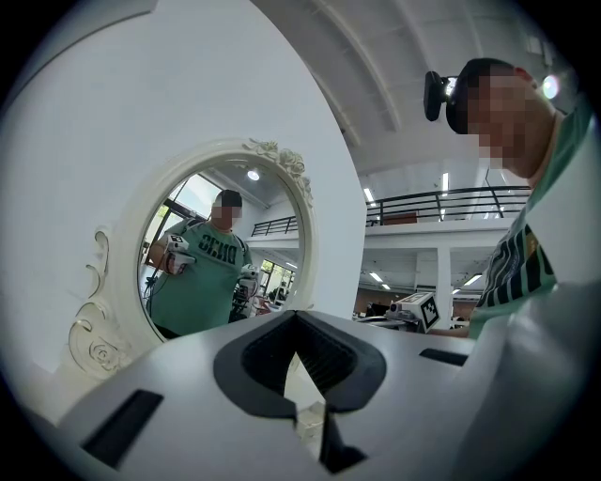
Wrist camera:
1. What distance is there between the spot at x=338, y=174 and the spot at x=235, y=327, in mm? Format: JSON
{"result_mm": 841}
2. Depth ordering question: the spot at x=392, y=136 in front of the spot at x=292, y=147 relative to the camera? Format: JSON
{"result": false}
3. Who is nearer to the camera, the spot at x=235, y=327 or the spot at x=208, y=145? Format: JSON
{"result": "spot at x=235, y=327"}
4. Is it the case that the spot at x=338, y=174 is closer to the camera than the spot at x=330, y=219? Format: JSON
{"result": false}
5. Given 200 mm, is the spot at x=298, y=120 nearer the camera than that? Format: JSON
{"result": false}
